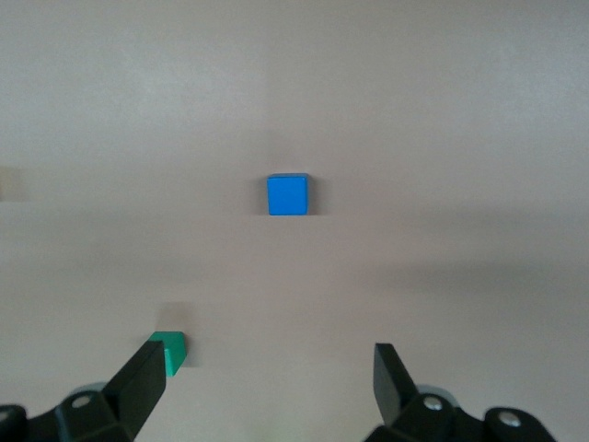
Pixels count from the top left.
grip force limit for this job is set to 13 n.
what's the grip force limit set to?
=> the grip force limit is 13 n.
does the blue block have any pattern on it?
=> no, it looks plain
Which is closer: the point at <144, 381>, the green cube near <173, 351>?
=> the point at <144, 381>
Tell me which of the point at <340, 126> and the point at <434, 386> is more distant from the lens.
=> the point at <434, 386>
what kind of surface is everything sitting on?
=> a plain, pale greyish surface
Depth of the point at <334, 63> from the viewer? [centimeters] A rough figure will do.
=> 46cm
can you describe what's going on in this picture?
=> a blue block sits by itself on a pale, mostly empty surface. two black gripper fingers reach in from the bottom corners, and a green block is partly hidden behind the left one.
